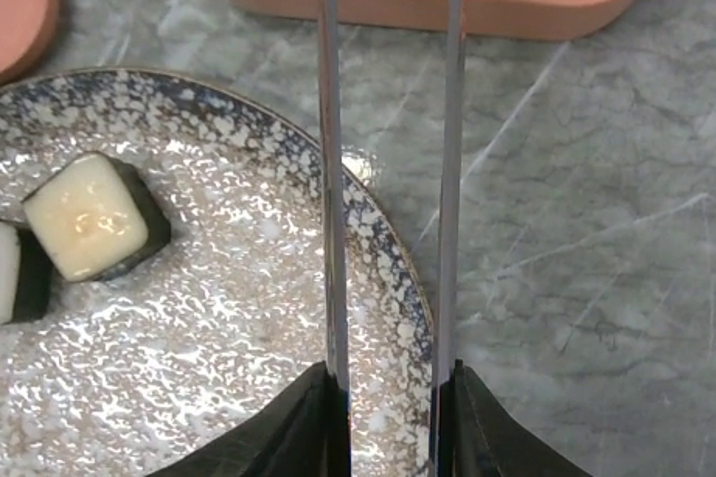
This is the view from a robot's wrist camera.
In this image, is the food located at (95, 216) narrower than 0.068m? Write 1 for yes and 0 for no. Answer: 1
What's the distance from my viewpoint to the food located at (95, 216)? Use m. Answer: about 0.233m
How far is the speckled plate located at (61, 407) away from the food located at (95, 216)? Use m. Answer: about 0.089m
